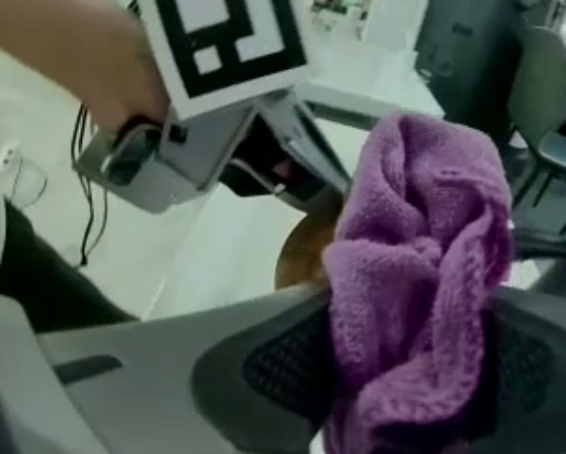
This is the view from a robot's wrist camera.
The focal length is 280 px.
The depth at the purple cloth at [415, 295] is 0.091 metres.
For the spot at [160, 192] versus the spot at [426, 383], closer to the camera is the spot at [426, 383].
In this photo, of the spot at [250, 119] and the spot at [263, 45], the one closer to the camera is the spot at [263, 45].
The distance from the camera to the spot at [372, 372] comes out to 0.096 metres.
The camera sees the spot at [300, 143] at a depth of 0.139 metres.
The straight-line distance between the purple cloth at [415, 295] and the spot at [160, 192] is 0.134 metres.
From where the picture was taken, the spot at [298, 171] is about 0.150 metres away.
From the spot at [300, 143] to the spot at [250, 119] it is 0.031 metres.
